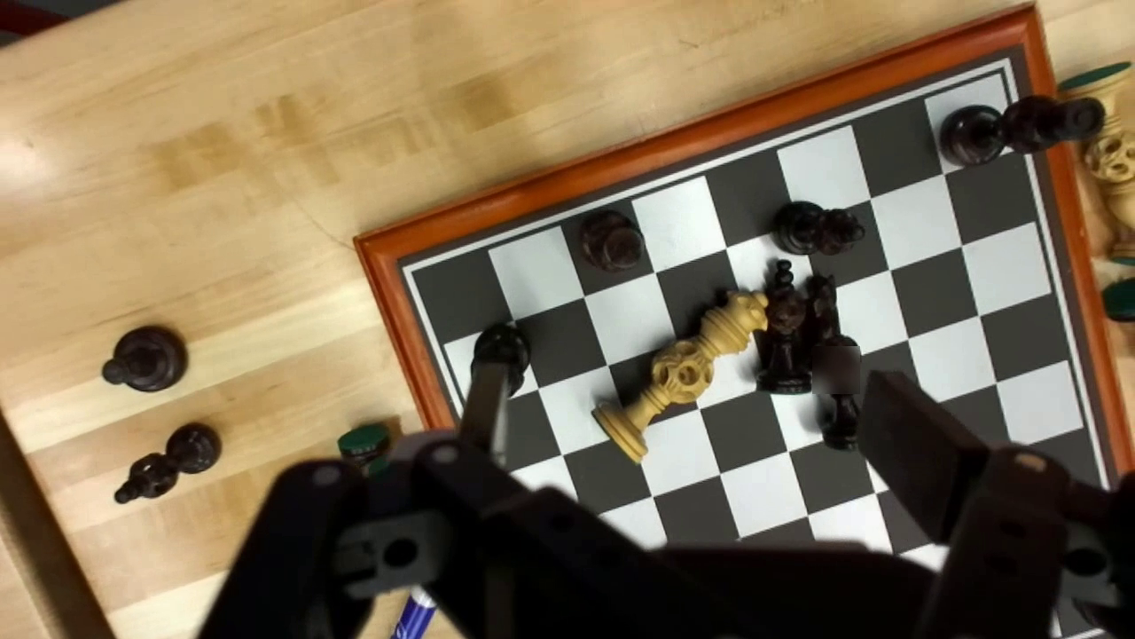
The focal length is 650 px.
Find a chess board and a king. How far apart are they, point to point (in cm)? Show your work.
Chess board: pixel (967, 303), depth ≈ 34.9 cm
King: pixel (684, 360), depth ≈ 32.2 cm
Gap in the image plane ≈ 16.0 cm
Depth gap = 34.9 - 32.2 = 2.7 cm
Straight-line distance = √(gap in the image plane² + depth gap²) = √(16.0² + 2.7²) = 16.2 cm
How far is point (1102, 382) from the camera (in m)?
0.36
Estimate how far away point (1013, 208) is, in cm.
34.3
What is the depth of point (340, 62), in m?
0.34
